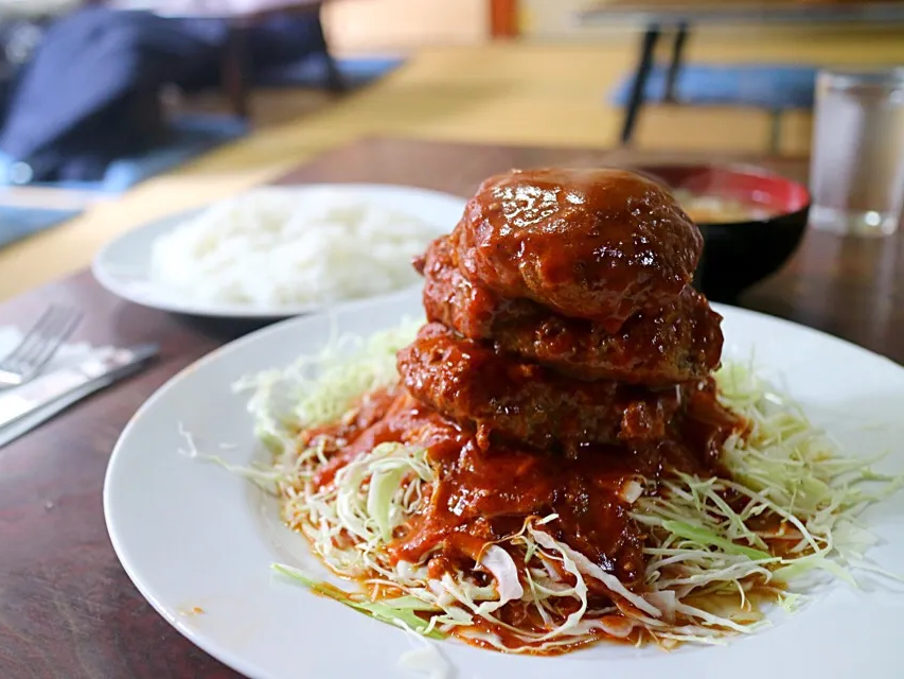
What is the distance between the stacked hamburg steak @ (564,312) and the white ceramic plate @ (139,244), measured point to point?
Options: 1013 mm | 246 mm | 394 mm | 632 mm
394 mm
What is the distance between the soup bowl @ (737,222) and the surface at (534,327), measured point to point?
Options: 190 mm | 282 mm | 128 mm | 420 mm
190 mm
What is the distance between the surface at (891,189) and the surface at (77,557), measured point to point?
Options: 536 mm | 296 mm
536 mm
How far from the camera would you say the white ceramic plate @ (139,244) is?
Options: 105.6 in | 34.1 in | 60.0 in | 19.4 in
34.1 in
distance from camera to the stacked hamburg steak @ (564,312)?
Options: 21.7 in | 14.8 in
21.7 in
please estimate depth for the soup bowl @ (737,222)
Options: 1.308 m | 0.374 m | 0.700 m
0.700 m
